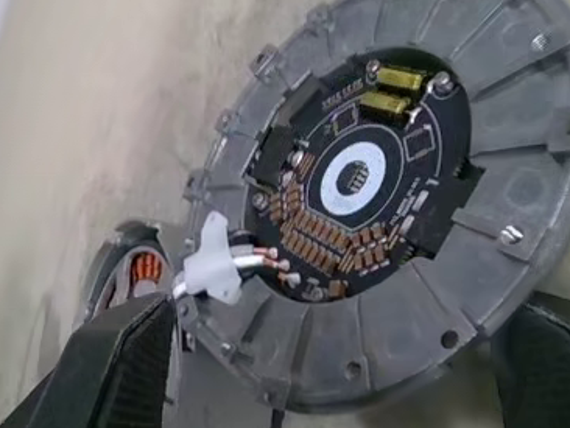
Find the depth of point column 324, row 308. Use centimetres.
11.2 centimetres
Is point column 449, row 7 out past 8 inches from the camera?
Nope
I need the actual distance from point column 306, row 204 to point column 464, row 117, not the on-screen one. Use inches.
1.5 inches
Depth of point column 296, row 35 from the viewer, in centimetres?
14.5 centimetres
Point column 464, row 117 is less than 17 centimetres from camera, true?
Yep
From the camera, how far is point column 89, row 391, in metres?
0.069 metres
